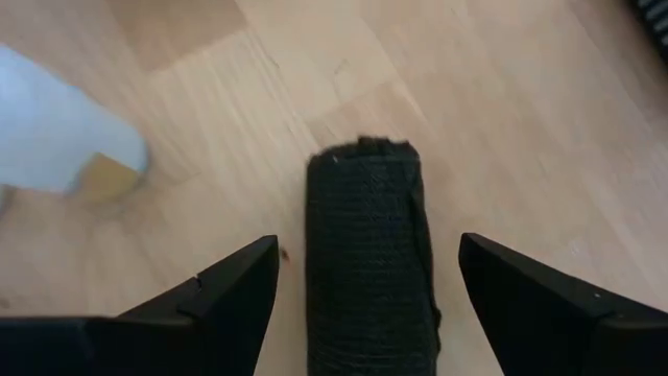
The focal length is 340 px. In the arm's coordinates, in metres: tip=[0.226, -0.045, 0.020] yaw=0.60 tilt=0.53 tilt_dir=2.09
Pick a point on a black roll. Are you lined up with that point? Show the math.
Black roll: pixel (367, 260)
Going straight down, the gripper lands at: (368, 250)
Error right in the image ≈ 0.000 m
Error up in the image ≈ -0.004 m
Image right, in the arm's axes = (cos(yaw), sin(yaw)) = (cos(0.60), sin(0.60)) = (0.825, 0.565)
Image up, in the arm's axes = (-sin(yaw), cos(yaw)) = (-0.565, 0.825)
Move = error right × image right + error up × image up = 0.000 × (0.825, 0.565) + (-0.004) × (-0.565, 0.825) = (0.002, -0.003) m
New position = tip + move = (0.226, -0.045) + (0.002, -0.003) = (0.228, -0.048) m
Length of the move = √(0.002² + (-0.003)²) = 0.004 m
Lined up (within 0.02 m)? 0.004 < 0.02, so yes
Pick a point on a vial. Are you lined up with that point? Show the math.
Vial: pixel (57, 136)
Going straight down, the gripper lands at: (368, 250)
Error right in the image ≈ -0.084 m
Error up in the image ≈ 0.028 m
Image right, in the arm's axes = (cos(yaw), sin(yaw)) = (cos(0.60), sin(0.60)) = (0.825, 0.565)
Image up, in the arm's axes = (-sin(yaw), cos(yaw)) = (-0.565, 0.825)
Move = error right × image right + error up × image up = -0.084 × (0.825, 0.565) + 0.028 × (-0.565, 0.825) = (-0.085, -0.024) m
New position = tip + move = (0.226, -0.045) + (-0.085, -0.024) = (0.141, -0.069) m
Length of the move = √((-0.085)² + (-0.024)²) = 0.088 m
Lined up (within 0.02 m)? 0.088 ≥ 0.02, so no
